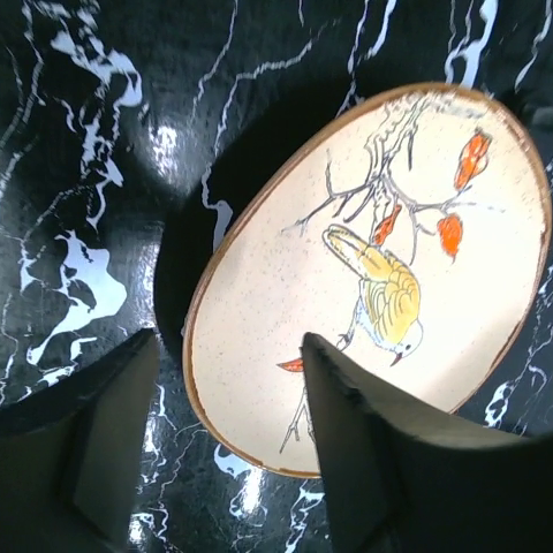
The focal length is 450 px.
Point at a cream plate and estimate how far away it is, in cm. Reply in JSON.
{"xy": [393, 242], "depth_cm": 21.4}
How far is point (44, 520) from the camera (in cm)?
6.2
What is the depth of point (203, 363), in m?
0.185
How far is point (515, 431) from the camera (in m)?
0.370
